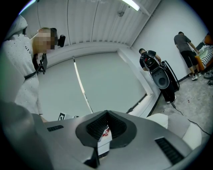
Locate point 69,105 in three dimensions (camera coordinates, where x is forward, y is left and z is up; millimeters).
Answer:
(920, 838, -453)

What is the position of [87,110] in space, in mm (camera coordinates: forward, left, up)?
(991, 423, -546)

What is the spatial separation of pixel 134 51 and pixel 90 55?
99.51 inches

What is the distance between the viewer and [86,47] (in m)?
1.466

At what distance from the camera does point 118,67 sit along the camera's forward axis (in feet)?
5.758

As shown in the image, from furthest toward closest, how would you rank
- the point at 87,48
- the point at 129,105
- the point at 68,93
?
the point at 87,48 → the point at 129,105 → the point at 68,93

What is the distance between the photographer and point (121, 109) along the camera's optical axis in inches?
46.35

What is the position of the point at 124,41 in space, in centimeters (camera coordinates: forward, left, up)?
(217.9, -93.1, 242.6)

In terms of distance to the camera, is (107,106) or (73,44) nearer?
(107,106)

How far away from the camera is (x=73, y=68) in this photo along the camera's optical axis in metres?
1.301

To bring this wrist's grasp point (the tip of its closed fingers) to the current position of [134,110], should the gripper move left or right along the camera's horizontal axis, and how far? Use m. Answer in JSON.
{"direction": "right", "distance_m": 0.750}

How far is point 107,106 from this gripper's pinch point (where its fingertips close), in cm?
111.7

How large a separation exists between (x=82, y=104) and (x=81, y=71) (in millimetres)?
883

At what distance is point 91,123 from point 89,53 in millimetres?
2186

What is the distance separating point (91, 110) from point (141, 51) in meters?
2.189

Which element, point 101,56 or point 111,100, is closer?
point 111,100

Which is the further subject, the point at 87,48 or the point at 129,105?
the point at 87,48

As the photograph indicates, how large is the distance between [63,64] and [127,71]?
2.276 metres

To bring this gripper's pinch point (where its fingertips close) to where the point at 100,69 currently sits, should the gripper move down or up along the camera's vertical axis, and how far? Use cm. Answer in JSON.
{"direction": "up", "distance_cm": 54.6}

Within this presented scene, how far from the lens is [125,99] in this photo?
131.2 cm

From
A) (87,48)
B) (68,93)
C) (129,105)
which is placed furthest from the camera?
(87,48)

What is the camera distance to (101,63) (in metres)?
1.633

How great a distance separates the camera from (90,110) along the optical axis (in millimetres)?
1002

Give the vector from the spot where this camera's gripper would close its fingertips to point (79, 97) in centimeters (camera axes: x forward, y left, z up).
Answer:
(94.8, 62.1, -22.4)

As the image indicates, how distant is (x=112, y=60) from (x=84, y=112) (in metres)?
1.966

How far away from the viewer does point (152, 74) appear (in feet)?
3.352

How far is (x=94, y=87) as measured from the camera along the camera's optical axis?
123.1 centimetres
